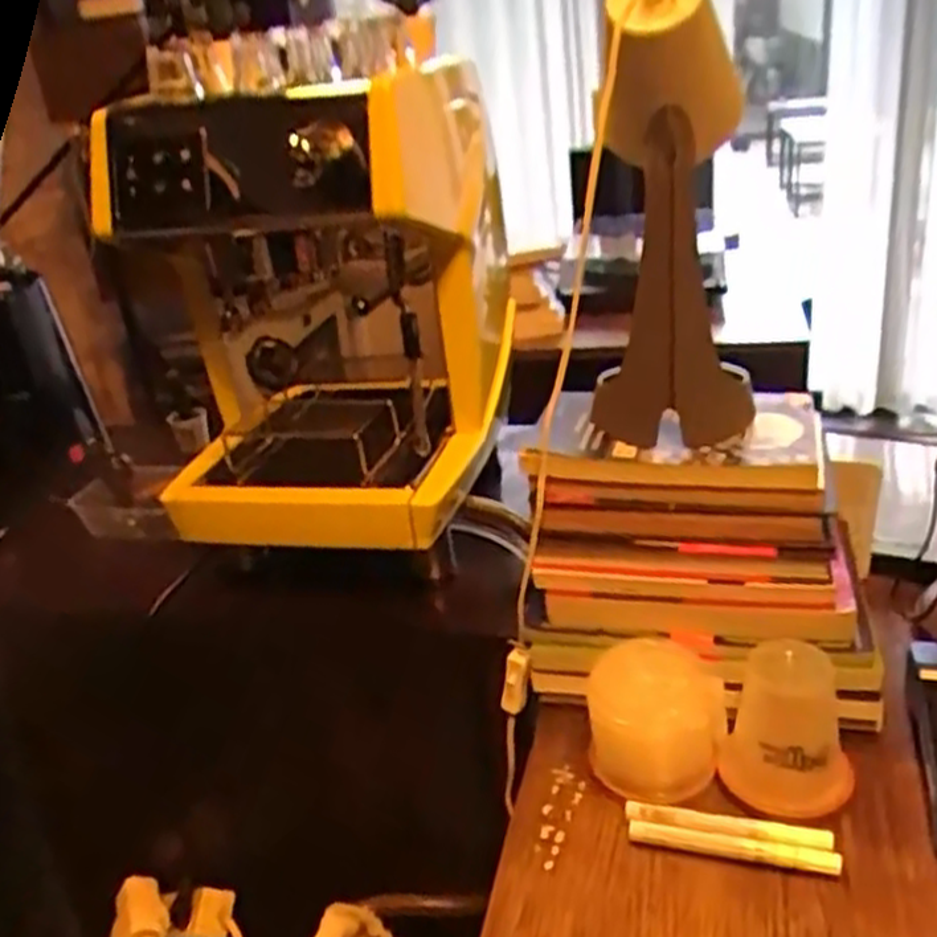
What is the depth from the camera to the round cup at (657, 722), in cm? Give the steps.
Opposite edges: (656, 638), (656, 803)
Physical span across the view ≈ 12.8 cm
Apparent span = 803 − 638 = 165 px
Focal length ≈ 920 px
Depth = focal length × physical span / apparent span = 920 × 12.8 / 165 = 71.4 cm
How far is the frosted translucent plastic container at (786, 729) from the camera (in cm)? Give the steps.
Opposite edges: (786, 639), (786, 818)
Physical span across the view ≈ 13.5 cm
Apparent span = 818 − 639 = 179 px
Depth = focal length × physical span / apparent span = 920 × 13.5 / 179 = 69.4 cm
